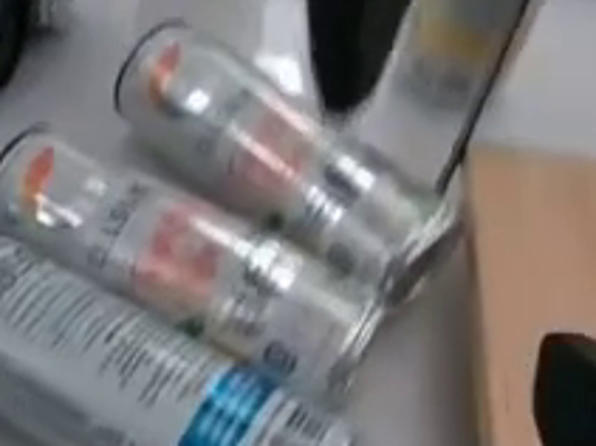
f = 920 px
Estimate how far from the lens the point at (323, 232) is. [inches] Tell me briefly.
About 14.5 inches.
Estimate how far from the lens the point at (481, 38) is. [inches] Tell me briefly.
About 18.3 inches.
Estimate how far from the lens the point at (196, 258) is. [inches] Tell me briefly.
About 13.0 inches.
Estimate how far from the lens the point at (586, 15) is. [inches] Tell me briefly.
About 22.9 inches.
